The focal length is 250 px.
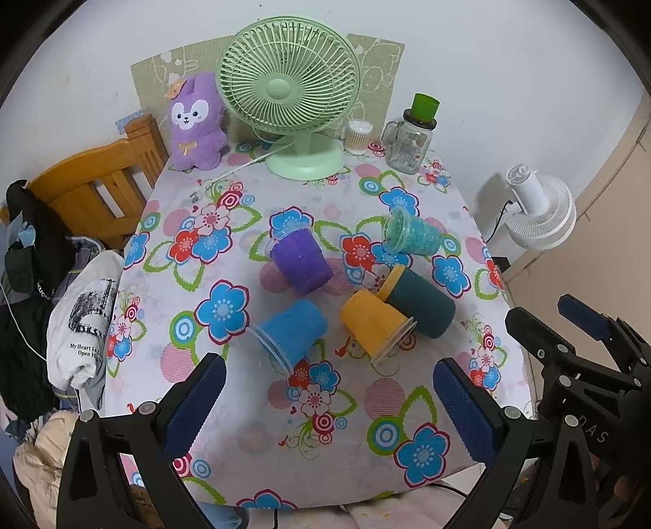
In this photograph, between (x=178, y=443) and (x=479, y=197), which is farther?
(x=479, y=197)

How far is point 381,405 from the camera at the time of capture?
298 mm

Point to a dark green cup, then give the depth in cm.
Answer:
(419, 303), 31.4 cm

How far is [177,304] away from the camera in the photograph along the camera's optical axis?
0.334 m

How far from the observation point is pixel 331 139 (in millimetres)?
517

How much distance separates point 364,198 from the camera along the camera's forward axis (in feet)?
1.521

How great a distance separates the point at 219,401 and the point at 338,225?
335 millimetres

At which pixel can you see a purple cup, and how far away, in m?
[299,263], 0.323 m

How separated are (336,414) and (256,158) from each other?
50.2 cm

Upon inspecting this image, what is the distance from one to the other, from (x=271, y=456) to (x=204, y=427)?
0.097m

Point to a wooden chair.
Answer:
(98, 191)

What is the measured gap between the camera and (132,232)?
0.655 metres

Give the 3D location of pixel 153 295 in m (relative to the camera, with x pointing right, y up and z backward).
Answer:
(-0.283, -0.019, -0.335)

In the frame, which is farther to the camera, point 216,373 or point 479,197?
point 479,197

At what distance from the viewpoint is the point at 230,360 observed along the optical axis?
30.7cm

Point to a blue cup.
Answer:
[291,332]

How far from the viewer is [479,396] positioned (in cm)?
7.6

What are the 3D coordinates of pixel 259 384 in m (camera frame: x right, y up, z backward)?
(-0.089, -0.131, -0.298)

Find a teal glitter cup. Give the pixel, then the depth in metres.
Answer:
(411, 236), 0.358 metres

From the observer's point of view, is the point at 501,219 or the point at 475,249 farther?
the point at 501,219

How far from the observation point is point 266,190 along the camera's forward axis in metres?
0.452

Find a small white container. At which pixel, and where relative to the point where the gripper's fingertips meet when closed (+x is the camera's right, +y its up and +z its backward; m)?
[358, 136], offset (0.068, 0.361, -0.354)

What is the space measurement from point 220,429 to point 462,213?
1.965ft
